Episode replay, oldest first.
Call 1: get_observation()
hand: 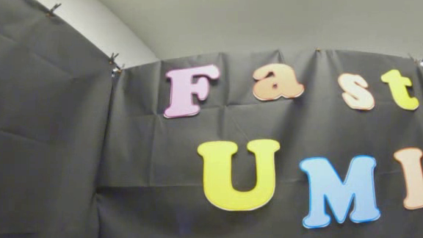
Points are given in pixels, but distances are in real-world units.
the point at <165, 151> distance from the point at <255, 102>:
0.51m
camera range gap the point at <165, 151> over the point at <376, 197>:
0.31m
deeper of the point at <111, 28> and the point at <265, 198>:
the point at <111, 28>
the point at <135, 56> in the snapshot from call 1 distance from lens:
2.93m
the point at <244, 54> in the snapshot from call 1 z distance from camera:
1.33m
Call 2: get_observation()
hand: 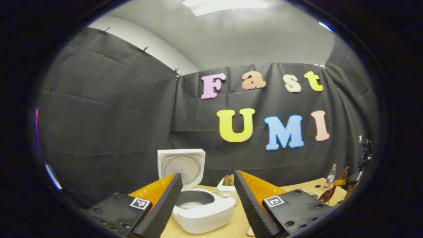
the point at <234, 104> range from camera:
1.08m
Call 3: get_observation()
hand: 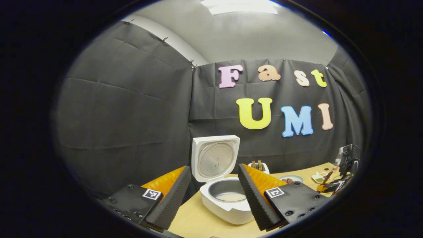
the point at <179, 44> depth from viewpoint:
1.79m
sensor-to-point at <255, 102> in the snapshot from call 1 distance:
1.13m
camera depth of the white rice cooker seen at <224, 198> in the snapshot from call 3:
0.38m
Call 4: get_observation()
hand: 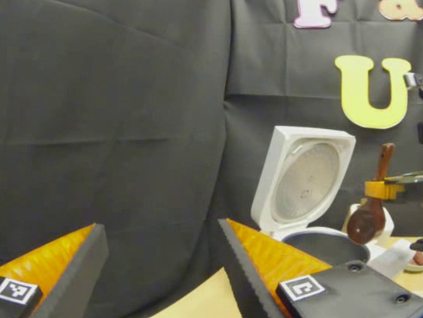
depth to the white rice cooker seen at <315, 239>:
0.56m
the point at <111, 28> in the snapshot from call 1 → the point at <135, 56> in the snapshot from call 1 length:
0.57m
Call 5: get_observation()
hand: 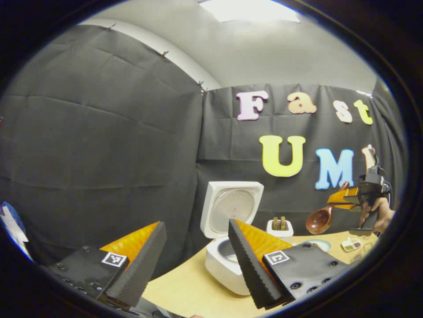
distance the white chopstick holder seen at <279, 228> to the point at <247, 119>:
0.97m
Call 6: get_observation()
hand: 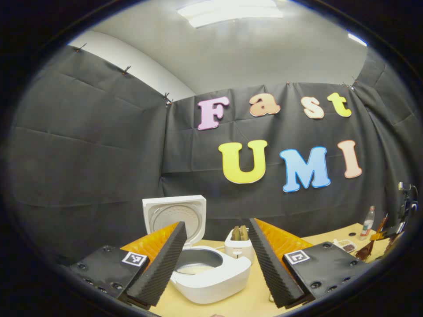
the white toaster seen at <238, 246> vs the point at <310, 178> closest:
the white toaster seen at <238, 246>
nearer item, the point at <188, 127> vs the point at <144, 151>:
the point at <144, 151>
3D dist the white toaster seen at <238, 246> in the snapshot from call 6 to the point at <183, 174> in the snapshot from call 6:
0.78m
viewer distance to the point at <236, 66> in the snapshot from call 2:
1.24m
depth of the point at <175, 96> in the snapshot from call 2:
1.41m
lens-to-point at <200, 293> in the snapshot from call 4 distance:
0.50m
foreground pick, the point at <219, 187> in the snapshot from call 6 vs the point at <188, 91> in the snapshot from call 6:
the point at <219, 187> in the snapshot from call 6
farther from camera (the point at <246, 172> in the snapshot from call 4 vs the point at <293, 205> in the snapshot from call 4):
the point at <246, 172> in the snapshot from call 4
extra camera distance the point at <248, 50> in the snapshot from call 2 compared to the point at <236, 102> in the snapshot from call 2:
1.19m
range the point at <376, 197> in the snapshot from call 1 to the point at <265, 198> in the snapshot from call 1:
0.50m
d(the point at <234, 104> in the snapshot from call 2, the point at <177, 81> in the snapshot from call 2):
0.91m
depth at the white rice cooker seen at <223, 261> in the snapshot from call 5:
0.35m
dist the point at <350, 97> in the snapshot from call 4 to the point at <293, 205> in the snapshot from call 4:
0.66m
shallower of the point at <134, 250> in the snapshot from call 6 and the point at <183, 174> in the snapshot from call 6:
the point at <134, 250> in the snapshot from call 6
